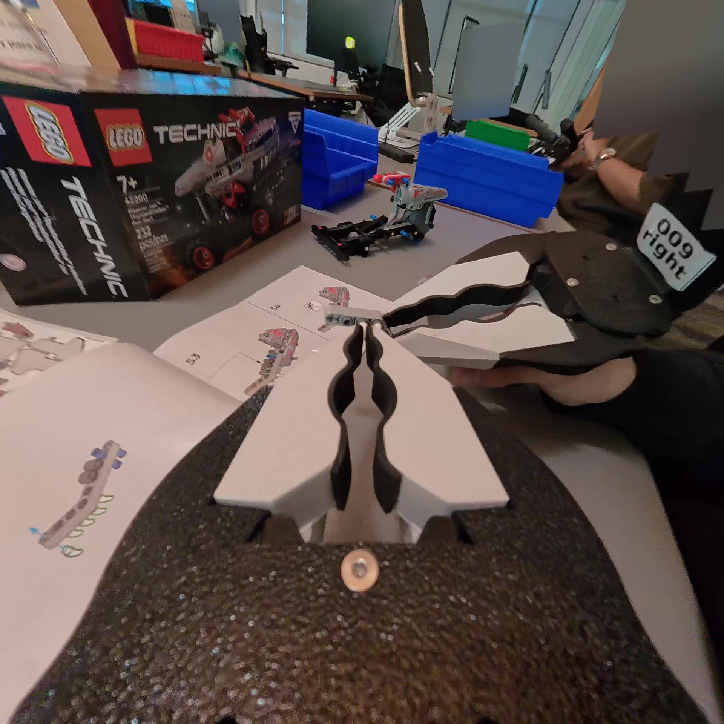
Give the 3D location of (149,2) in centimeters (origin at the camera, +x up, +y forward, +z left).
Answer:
(438.8, 371.1, 259.6)

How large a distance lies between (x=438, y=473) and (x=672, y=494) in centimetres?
26.7

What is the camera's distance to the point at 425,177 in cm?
63.4

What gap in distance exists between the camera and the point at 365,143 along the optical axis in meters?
0.58

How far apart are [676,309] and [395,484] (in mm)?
207

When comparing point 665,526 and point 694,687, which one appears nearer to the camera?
point 694,687

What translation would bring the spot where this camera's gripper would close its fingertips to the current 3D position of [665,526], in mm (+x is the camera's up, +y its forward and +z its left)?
(-120, 42, -194)

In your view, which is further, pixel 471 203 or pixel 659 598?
pixel 471 203

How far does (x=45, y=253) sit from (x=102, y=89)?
11.7 cm

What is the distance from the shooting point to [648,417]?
0.22 metres

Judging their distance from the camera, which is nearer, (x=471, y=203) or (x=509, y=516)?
(x=509, y=516)

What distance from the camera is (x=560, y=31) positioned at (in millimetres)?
4705

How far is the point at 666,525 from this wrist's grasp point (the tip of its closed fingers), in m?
0.23

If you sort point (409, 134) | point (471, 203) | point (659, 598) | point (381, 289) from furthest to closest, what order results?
point (409, 134)
point (471, 203)
point (381, 289)
point (659, 598)

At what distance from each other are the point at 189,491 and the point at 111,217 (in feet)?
0.80

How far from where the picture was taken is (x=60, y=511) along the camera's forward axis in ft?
0.44

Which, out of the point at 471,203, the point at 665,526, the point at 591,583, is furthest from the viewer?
the point at 471,203

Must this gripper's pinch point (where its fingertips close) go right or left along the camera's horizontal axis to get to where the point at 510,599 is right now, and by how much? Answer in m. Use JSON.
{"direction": "right", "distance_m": 0.023}

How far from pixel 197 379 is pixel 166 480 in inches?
5.67

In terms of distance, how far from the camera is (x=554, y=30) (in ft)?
15.51

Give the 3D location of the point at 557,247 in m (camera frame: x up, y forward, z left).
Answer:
(0.068, 0.180, -0.116)

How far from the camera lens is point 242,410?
0.285 ft

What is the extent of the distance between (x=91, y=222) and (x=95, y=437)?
16.3cm

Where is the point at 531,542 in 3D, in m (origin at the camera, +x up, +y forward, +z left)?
(-0.034, 0.058, -0.032)

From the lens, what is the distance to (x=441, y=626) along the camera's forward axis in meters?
0.04

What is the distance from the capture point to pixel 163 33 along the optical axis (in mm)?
1442

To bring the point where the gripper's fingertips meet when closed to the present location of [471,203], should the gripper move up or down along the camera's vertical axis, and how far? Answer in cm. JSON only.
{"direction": "up", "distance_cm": 31.7}
